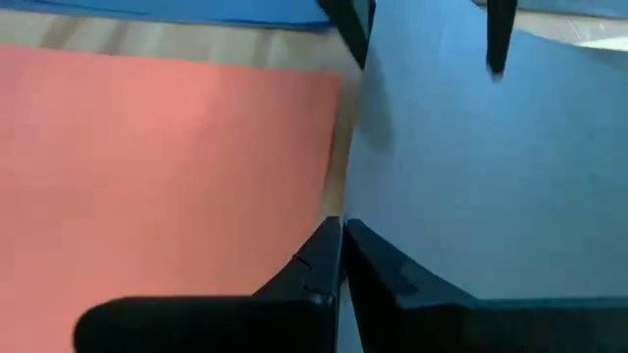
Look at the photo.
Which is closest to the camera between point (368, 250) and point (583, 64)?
point (368, 250)
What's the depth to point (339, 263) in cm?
7.3 cm
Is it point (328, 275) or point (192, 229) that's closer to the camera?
point (328, 275)
